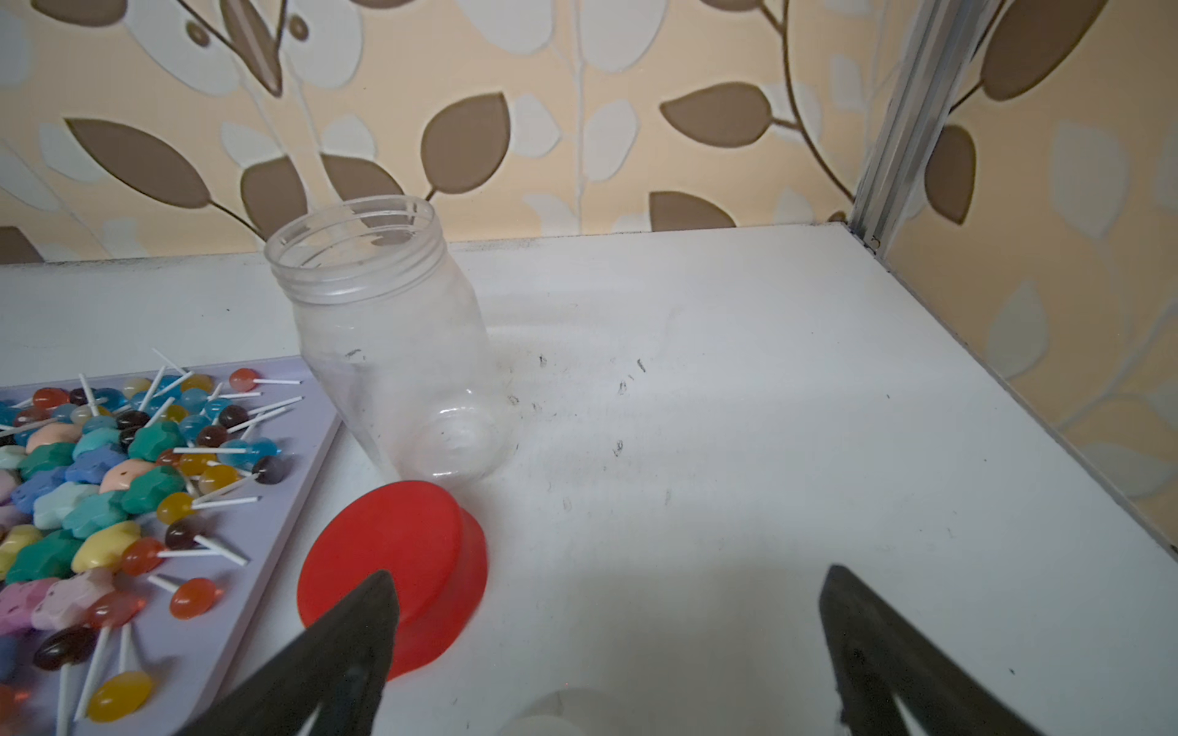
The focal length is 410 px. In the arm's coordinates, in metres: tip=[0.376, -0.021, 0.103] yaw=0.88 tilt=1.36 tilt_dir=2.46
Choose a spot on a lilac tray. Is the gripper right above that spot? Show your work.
Lilac tray: pixel (186, 650)
Going straight down, the gripper lands at: (614, 714)
Gap right in the image ≈ -0.179 m
Gap up in the image ≈ 0.020 m
Image right, in the arm's axes = (cos(yaw), sin(yaw)) = (cos(0.88), sin(0.88)) = (0.637, 0.771)
Image up, in the arm's axes = (-sin(yaw), cos(yaw)) = (-0.771, 0.637)
Move = gap right × image right + gap up × image up = -0.179 × (0.637, 0.771) + 0.020 × (-0.771, 0.637) = (-0.129, -0.125) m
Goal = tip + move = (0.376, -0.021) + (-0.129, -0.125) = (0.247, -0.146) m
Length of the move = √((-0.129)² + (-0.125)²) = 0.180 m
Lined up (within 0.02 m)? 0.180 ≥ 0.02, so no
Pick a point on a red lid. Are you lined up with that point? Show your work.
Red lid: pixel (402, 530)
Going straight down, the gripper lands at: (614, 714)
Gap right in the image ≈ -0.088 m
Gap up in the image ≈ 0.052 m
Image right, in the arm's axes = (cos(yaw), sin(yaw)) = (cos(0.88), sin(0.88)) = (0.637, 0.771)
Image up, in the arm's axes = (-sin(yaw), cos(yaw)) = (-0.771, 0.637)
Move = gap right × image right + gap up × image up = -0.088 × (0.637, 0.771) + 0.052 × (-0.771, 0.637) = (-0.096, -0.035) m
Goal = tip + move = (0.376, -0.021) + (-0.096, -0.035) = (0.280, -0.056) m
Length of the move = √((-0.096)² + (-0.035)²) = 0.102 m
Lined up (within 0.02 m)? 0.102 ≥ 0.02, so no
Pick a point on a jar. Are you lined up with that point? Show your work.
Jar: pixel (394, 346)
Going straight down, the gripper lands at: (614, 714)
Gap right in the image ≈ -0.081 m
Gap up in the image ≈ 0.086 m
Image right, in the arm's axes = (cos(yaw), sin(yaw)) = (cos(0.88), sin(0.88)) = (0.637, 0.771)
Image up, in the arm's axes = (-sin(yaw), cos(yaw)) = (-0.771, 0.637)
Move = gap right × image right + gap up × image up = -0.081 × (0.637, 0.771) + 0.086 × (-0.771, 0.637) = (-0.118, -0.008) m
Goal = tip + move = (0.376, -0.021) + (-0.118, -0.008) = (0.258, -0.029) m
Length of the move = √((-0.118)² + (-0.008)²) = 0.118 m
Lined up (within 0.02 m)? 0.118 ≥ 0.02, so no
